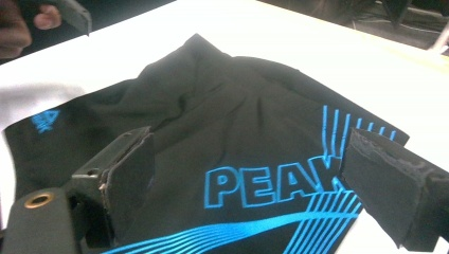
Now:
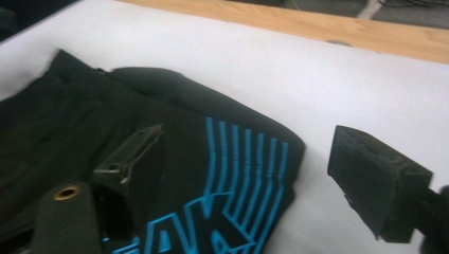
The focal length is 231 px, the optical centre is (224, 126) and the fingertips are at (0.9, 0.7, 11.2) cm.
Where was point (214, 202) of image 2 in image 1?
[331, 160]
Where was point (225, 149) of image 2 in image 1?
[335, 129]
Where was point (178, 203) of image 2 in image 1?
[301, 157]
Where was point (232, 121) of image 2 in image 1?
[342, 112]
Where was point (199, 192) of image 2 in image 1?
[319, 153]
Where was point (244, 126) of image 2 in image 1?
[355, 115]
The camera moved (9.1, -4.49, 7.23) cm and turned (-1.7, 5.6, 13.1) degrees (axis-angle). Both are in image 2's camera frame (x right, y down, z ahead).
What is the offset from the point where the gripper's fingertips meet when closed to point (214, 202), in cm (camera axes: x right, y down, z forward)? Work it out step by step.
In image 1: (331, 160)
Lens distortion: small
Without the rotation = (331, 160) rotated by (1.7, -5.6, -13.1) degrees = (309, 130)
Shift in x = 309 - 214 = 95 px
Pixels from centre = 309 - 224 = 85 px
Depth = (focal length * move right - pixels from centre * move ahead) / shift = (231 * 9.1 - 85 * 7.23) / 95 = (2102.1 - 614.55) / 95 = 1487.55 / 95 = 15.7 cm
Right of the camera = (x - centre x) * depth / focal length = (214 - 224) * 15.7 / 231 = -0.7 cm
Down from the camera = (y - centre y) * depth / focal length = (202 - 126) * 15.7 / 231 = 5.2 cm
Offset = (right, down, depth) - fingertips = (-0.7, 5.2, 15.7) - (0.9, 0.7, 11.2) = (-1.6, 4.5, 4.5) cm
Would the fingertips close on that exact spot? no
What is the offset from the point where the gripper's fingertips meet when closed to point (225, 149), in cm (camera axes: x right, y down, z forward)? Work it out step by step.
In image 1: (335, 129)
Lens distortion: small
Without the rotation = (335, 129) rotated by (1.7, -5.6, -13.1) degrees = (306, 100)
Shift in x = 306 - 225 = 81 px
Pixels from centre = 306 - 224 = 82 px
Depth = (focal length * move right - pixels from centre * move ahead) / shift = (231 * 9.1 - 82 * 7.23) / 81 = (2102.1 - 592.86) / 81 = 1509.24 / 81 = 18.6 cm
Right of the camera = (x - centre x) * depth / focal length = (225 - 224) * 18.6 / 231 = 0.1 cm
Down from the camera = (y - centre y) * depth / focal length = (149 - 126) * 18.6 / 231 = 1.9 cm
Offset = (right, down, depth) - fingertips = (0.1, 1.9, 18.6) - (0.9, 0.7, 11.2) = (-0.8, 1.2, 7.4) cm
Would the fingertips close on that exact spot? no
